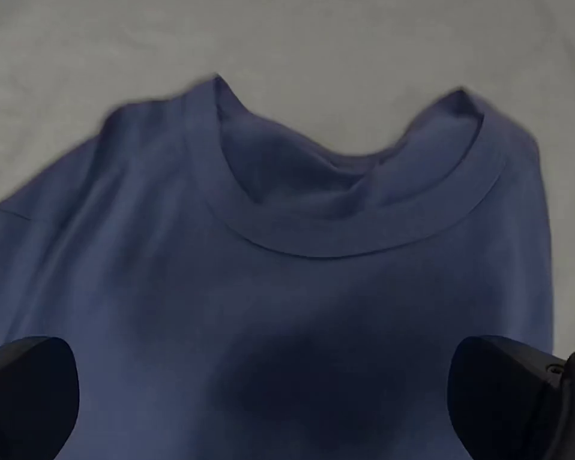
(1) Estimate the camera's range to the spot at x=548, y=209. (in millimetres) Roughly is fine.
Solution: 167 mm
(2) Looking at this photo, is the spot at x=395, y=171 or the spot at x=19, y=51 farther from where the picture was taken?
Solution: the spot at x=19, y=51
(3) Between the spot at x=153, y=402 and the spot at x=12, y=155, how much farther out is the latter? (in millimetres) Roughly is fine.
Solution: 61 mm
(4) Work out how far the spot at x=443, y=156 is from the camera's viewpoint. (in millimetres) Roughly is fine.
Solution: 169 mm
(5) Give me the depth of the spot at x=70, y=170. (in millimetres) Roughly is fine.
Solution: 173 mm
